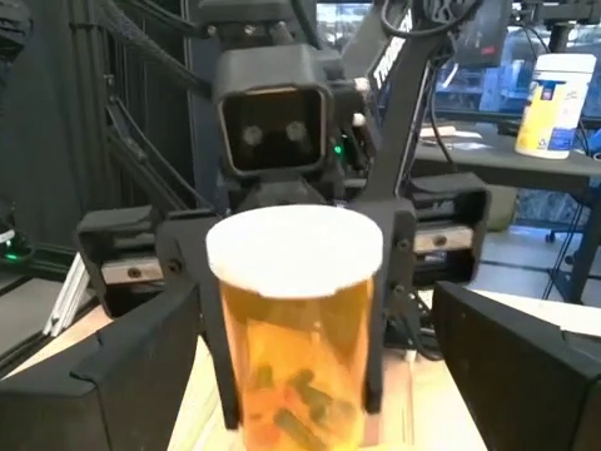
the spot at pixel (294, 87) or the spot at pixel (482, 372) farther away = spot at pixel (294, 87)
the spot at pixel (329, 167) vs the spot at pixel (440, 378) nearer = spot at pixel (329, 167)
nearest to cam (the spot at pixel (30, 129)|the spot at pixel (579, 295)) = spot at pixel (30, 129)
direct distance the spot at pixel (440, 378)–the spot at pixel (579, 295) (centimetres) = 238.7
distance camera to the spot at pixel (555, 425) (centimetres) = 6.6
